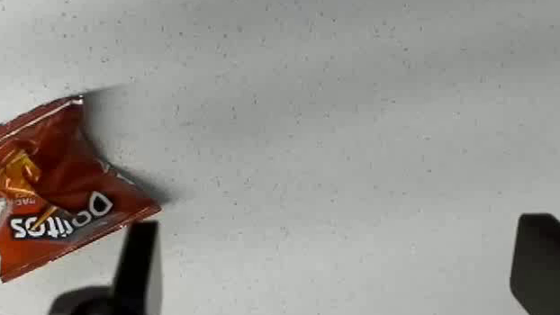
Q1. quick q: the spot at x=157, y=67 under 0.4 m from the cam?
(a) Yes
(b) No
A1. (b)

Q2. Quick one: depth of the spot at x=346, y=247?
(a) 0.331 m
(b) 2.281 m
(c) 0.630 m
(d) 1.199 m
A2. (c)

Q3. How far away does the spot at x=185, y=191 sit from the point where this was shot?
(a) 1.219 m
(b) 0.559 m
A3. (b)

